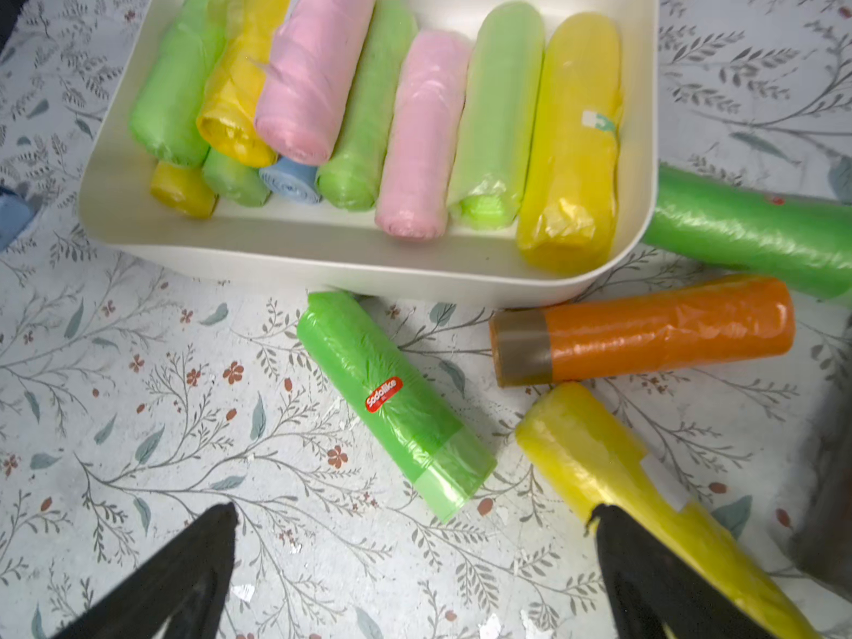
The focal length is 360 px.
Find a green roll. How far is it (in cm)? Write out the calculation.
Location: (443, 462)
Edge pixels: (308, 303), (472, 495)
Apparent size = sqrt((472 - 308)^2 + (495 - 303)^2) = 253 px
Real size ≈ 14.4 cm
Depth = focal length * real size / apparent size = 360 * 14.4 / 253 = 20.5 cm
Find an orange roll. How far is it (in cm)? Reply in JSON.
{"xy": [729, 319], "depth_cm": 18.4}
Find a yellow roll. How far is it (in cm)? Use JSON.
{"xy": [592, 459], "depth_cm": 18.1}
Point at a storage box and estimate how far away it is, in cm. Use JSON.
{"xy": [317, 247], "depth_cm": 29.3}
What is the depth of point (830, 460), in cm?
19.7
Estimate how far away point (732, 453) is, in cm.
20.7
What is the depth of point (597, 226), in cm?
20.6
